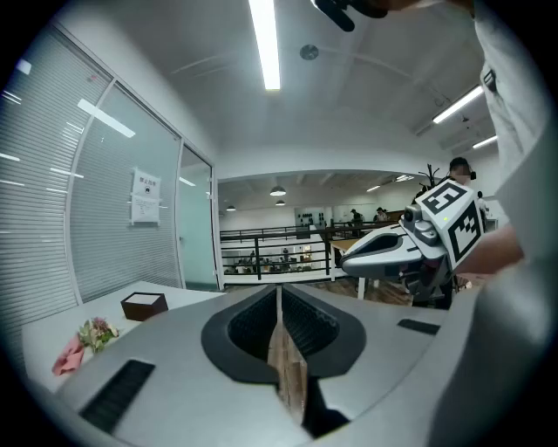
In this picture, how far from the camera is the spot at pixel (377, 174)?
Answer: The spot at pixel (377, 174) sits about 249.8 centimeters away.
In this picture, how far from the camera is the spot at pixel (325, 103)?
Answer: The spot at pixel (325, 103) sits about 218.8 centimeters away.
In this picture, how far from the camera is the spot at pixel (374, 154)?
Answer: The spot at pixel (374, 154) sits about 233.5 centimeters away.
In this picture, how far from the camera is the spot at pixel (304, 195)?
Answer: The spot at pixel (304, 195) sits about 364.4 centimeters away.
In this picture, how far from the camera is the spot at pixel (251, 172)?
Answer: The spot at pixel (251, 172) sits about 245.0 centimeters away.
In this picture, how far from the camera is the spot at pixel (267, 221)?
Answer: The spot at pixel (267, 221) sits about 367.4 centimeters away.
